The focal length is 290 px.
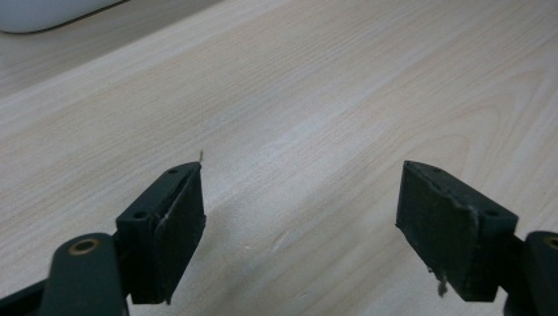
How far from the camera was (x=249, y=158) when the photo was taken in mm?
131

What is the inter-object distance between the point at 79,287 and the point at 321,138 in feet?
0.357

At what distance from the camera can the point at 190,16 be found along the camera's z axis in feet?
0.544

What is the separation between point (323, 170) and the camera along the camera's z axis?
131 mm

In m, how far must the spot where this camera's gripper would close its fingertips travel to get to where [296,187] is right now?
0.014

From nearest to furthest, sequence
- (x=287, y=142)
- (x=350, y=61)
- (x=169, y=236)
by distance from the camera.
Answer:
(x=169, y=236) < (x=287, y=142) < (x=350, y=61)

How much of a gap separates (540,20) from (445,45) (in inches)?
2.91

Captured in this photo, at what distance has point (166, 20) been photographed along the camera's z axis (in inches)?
6.43

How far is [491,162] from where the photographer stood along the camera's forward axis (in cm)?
13.8

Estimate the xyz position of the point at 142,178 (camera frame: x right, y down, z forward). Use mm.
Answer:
(-59, 9, 124)

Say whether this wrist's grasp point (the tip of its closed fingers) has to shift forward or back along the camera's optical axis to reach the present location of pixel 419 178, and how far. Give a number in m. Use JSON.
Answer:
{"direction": "back", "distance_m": 0.034}

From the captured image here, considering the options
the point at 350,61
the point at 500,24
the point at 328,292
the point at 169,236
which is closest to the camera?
the point at 169,236

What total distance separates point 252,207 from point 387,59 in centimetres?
11.3

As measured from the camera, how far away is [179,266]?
0.077 m

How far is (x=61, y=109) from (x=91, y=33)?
50mm

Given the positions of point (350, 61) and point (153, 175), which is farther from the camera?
point (350, 61)

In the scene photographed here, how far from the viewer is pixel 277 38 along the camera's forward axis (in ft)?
0.534

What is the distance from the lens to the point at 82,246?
0.062 m

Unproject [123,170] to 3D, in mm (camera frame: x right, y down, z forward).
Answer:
(-68, 5, 125)

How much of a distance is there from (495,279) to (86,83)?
0.177m

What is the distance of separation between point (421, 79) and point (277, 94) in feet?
0.267

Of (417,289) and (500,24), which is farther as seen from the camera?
(500,24)

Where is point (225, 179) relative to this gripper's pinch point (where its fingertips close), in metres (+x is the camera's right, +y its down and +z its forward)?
(-0.033, 0.002, 0.013)

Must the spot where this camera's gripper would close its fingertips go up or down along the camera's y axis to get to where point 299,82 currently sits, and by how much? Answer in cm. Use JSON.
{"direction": "up", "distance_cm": 4.8}

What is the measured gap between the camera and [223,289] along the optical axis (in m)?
0.108

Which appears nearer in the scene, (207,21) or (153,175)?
(153,175)

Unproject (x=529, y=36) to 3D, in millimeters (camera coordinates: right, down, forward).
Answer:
(156, -76, 177)
